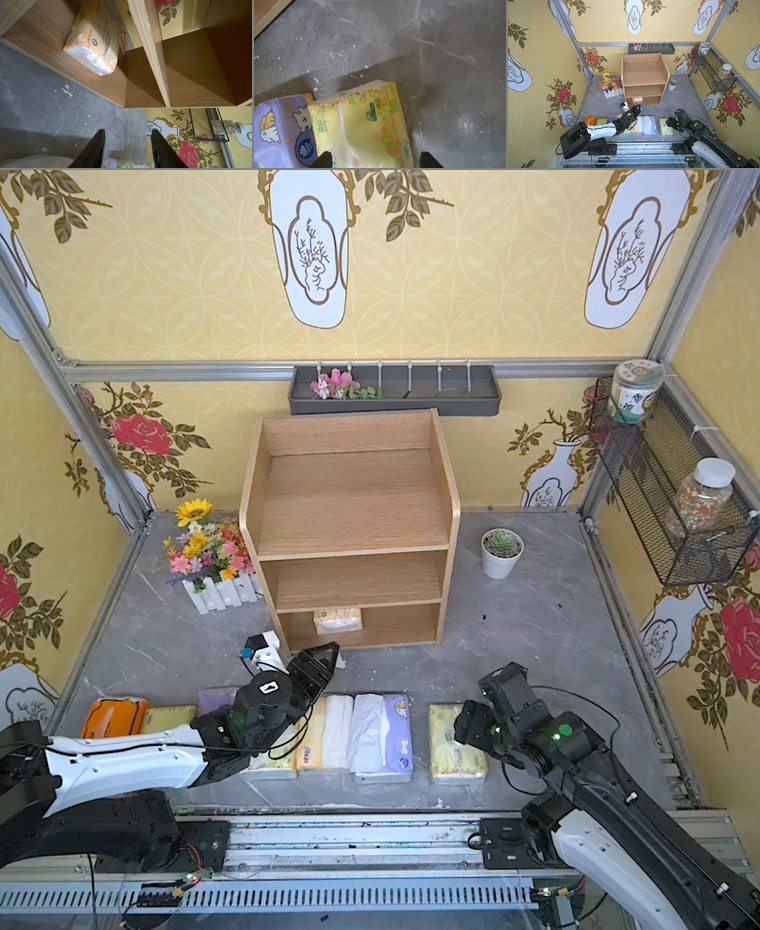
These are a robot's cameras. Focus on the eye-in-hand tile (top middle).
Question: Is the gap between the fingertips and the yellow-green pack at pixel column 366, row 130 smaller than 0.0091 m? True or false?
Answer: false

